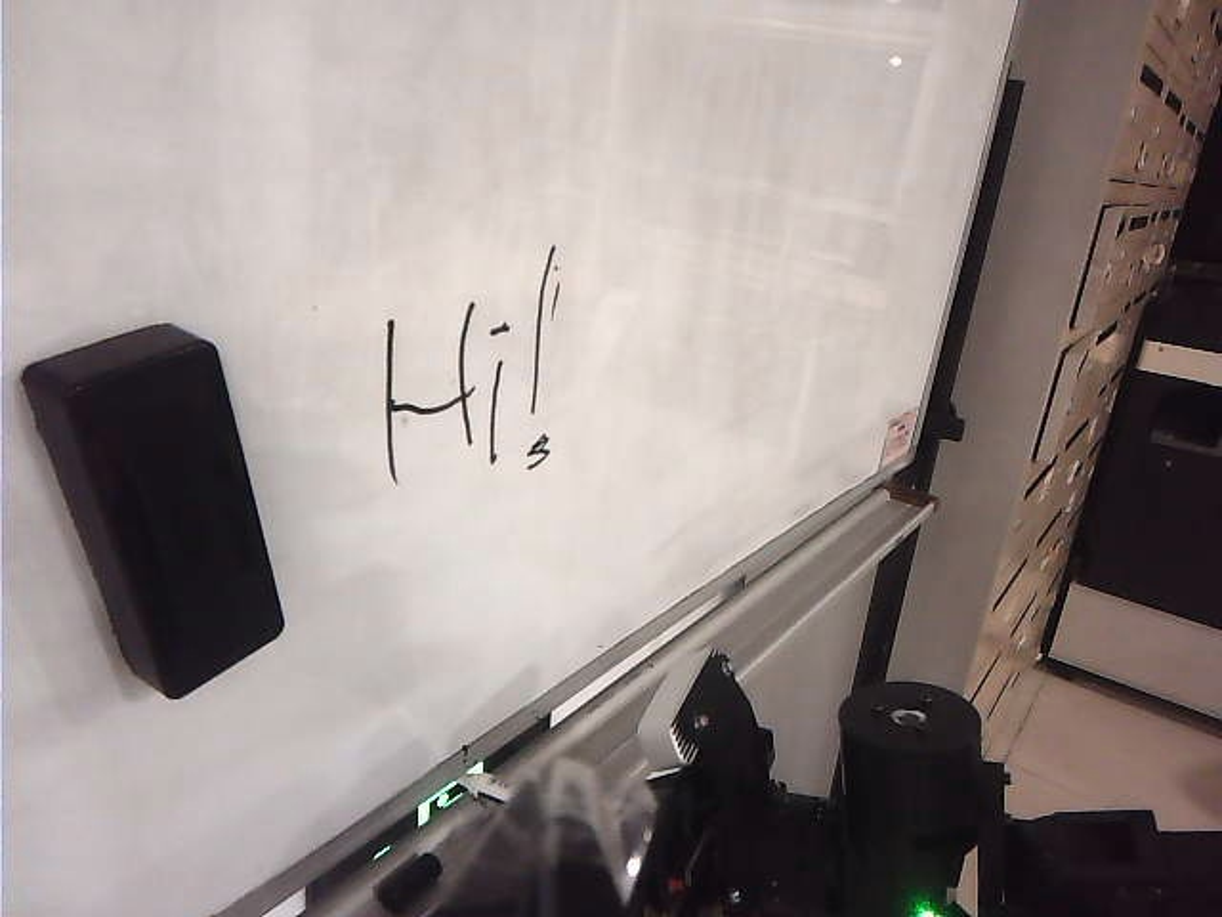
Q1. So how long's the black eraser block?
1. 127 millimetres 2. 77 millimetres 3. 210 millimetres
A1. 1

